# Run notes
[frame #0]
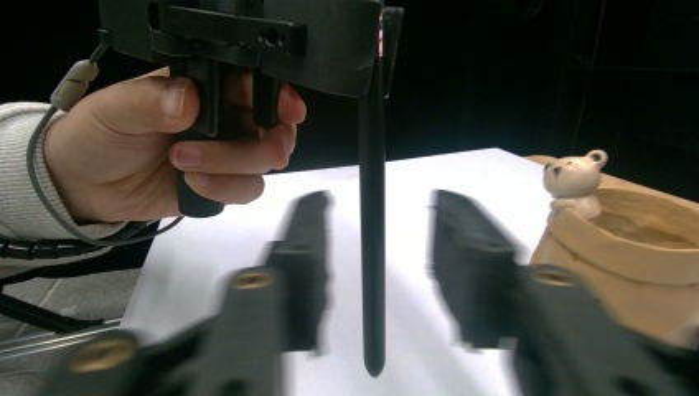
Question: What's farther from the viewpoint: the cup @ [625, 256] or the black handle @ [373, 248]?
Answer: the cup

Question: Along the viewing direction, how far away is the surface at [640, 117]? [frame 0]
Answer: about 1.199 meters

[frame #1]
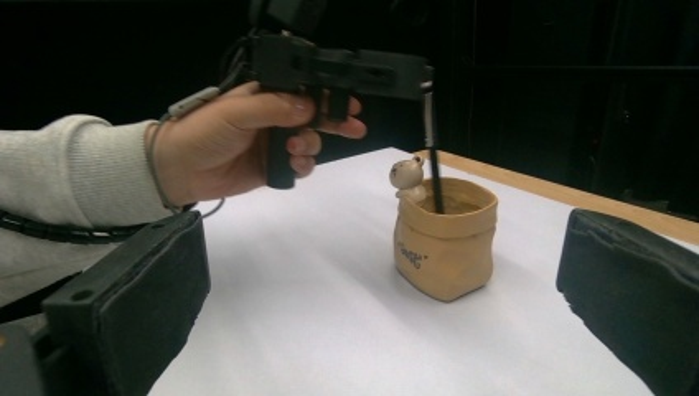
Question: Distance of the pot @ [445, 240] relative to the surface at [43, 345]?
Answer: about 0.238 meters

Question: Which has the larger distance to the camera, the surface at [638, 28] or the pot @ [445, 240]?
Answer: the surface at [638, 28]

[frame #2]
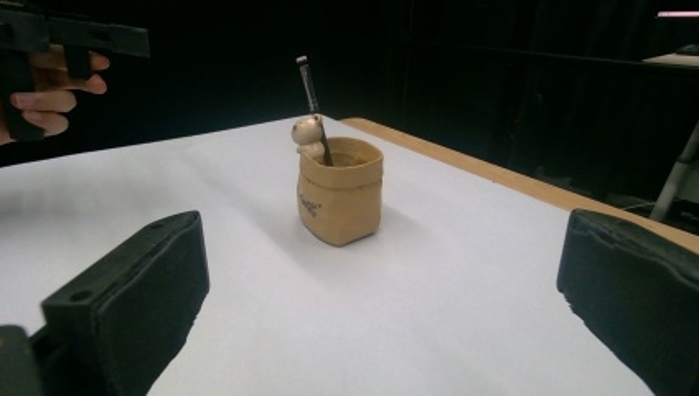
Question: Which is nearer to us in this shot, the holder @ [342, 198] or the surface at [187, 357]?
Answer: the surface at [187, 357]

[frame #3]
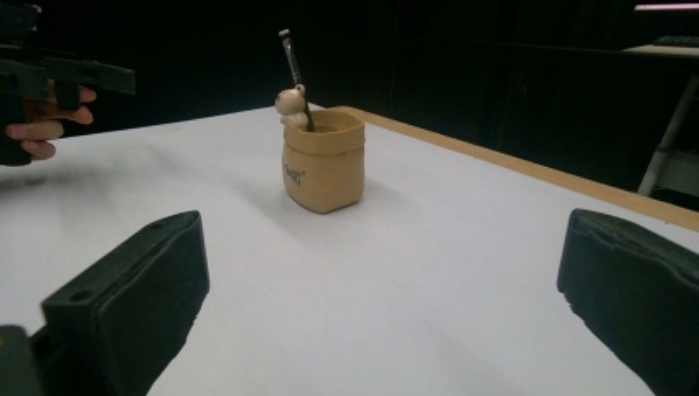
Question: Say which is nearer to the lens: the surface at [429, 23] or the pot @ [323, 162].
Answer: the pot @ [323, 162]

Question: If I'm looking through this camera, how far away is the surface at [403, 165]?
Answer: about 0.437 meters

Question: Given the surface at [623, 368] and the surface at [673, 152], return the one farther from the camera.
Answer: the surface at [673, 152]

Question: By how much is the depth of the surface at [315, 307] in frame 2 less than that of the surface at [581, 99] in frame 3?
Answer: 1.497 meters

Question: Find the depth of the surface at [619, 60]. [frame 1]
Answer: about 1.441 meters

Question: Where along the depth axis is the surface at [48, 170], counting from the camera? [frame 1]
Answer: about 0.235 meters

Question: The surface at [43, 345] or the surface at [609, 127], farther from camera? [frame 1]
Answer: the surface at [609, 127]

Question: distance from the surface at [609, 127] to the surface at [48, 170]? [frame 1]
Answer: about 1.611 meters

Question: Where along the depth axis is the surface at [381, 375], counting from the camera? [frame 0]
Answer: about 0.189 meters

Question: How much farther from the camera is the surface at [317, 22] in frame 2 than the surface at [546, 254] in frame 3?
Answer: 0.983 meters

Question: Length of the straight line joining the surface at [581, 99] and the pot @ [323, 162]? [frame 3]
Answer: about 1.910 meters

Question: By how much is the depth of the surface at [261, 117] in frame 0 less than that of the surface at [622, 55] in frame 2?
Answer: 1.456 meters

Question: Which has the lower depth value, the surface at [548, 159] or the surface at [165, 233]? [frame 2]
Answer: the surface at [165, 233]

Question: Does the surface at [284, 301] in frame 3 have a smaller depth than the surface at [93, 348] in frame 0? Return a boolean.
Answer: false

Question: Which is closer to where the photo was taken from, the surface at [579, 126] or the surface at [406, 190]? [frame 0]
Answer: the surface at [406, 190]

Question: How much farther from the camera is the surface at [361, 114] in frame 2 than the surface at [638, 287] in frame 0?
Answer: 1.425 meters

